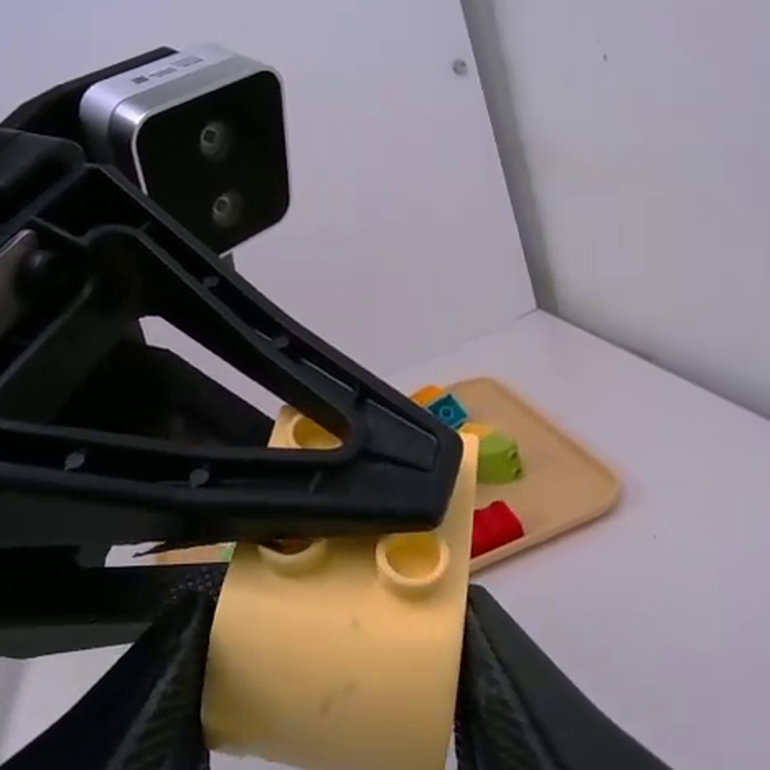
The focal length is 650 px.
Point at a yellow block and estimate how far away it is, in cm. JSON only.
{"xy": [337, 637], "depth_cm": 8.0}
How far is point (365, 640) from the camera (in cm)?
8.0
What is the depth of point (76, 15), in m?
0.593
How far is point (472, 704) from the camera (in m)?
0.079
